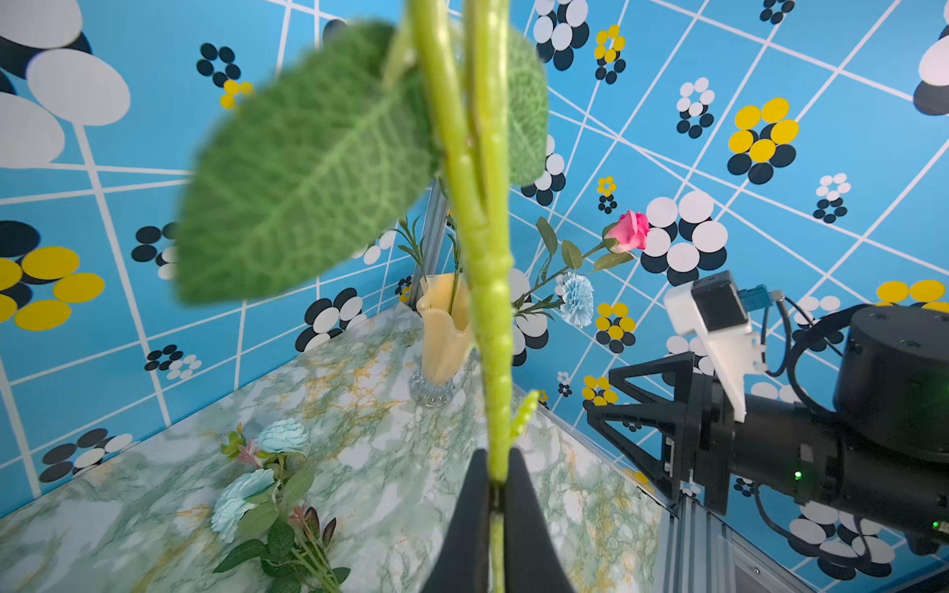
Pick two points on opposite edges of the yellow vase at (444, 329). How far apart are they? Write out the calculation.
Real size: about 18.9 cm
Edge pixels: (440, 274), (449, 380)
Size in pixels = sqrt((449 - 440)^2 + (380 - 274)^2) = 106 px
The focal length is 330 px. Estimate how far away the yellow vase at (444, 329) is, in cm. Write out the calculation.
Distance = focal length * real size / size in pixels = 330 * 18.9 / 106 = 58.8 cm
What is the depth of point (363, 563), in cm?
44.3
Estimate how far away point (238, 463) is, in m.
0.48
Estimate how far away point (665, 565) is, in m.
0.56
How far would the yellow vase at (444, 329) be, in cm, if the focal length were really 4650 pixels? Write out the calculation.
Distance = focal length * real size / size in pixels = 4650 * 18.9 / 106 = 829.1 cm
